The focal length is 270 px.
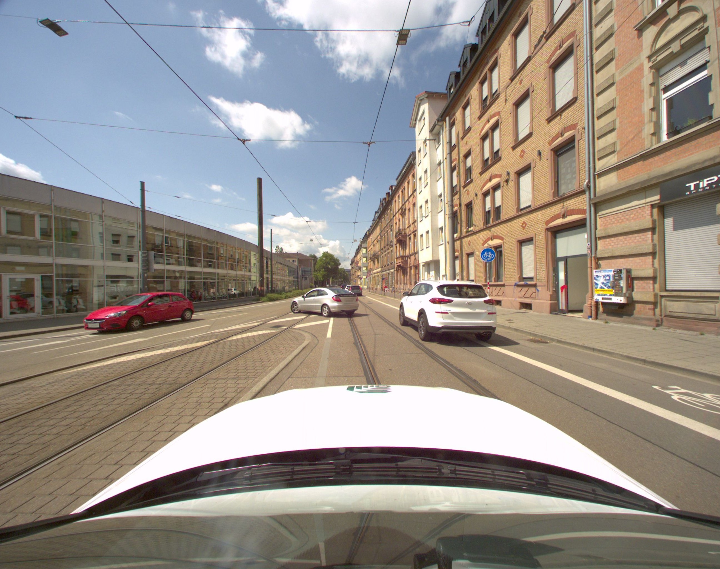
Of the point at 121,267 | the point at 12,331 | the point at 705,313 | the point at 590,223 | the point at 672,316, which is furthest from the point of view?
the point at 121,267

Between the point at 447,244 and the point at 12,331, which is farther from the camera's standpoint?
the point at 447,244

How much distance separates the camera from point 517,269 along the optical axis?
516 inches

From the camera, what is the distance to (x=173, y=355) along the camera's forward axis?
607cm

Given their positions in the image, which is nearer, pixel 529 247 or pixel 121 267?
pixel 529 247

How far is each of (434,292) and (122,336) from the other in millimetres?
10607

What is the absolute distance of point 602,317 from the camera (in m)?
8.82

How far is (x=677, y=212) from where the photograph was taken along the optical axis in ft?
23.4

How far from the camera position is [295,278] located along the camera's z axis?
234 feet

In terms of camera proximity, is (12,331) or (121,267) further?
(121,267)

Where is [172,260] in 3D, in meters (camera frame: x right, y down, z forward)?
(-16.55, -1.88, 23.18)

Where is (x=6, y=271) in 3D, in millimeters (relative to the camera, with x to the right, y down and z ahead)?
(-18581, -584, 13966)

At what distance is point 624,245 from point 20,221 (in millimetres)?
30225

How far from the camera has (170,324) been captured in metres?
12.4

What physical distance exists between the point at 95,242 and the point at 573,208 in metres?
25.5

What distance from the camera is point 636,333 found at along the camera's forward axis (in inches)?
266

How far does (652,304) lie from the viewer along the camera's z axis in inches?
296

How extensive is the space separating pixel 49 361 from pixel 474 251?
1838 cm

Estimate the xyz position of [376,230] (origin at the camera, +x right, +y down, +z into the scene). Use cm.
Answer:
(259, -1165, 6035)

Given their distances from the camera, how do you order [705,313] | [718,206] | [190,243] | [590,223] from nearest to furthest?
[718,206] → [705,313] → [590,223] → [190,243]

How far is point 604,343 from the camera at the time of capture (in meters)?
6.18

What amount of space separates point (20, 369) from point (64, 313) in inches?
531

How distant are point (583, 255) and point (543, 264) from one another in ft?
5.38
